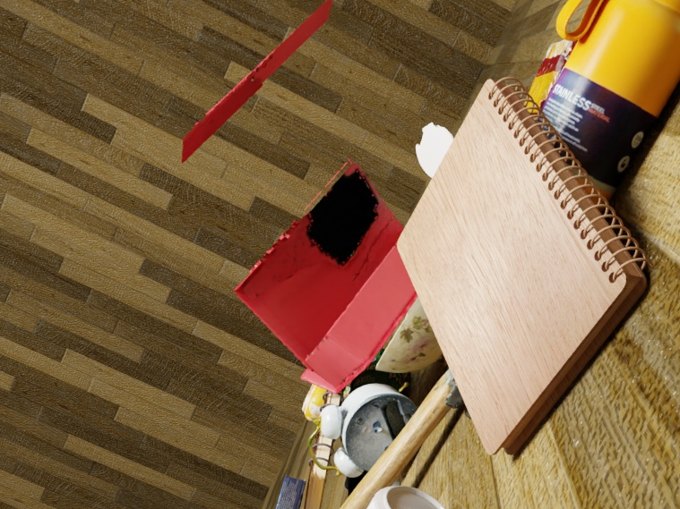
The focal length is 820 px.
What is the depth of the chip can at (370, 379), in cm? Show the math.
Edge pixels: (342, 439), (408, 375)
Actual size across the line of sight: about 11.6 cm
Apparent size = sqrt((408 - 342)^2 + (439 - 375)^2) = 92 px
Depth = focal length * actual size / apparent size = 820 * 11.6 / 92 = 103.4 cm
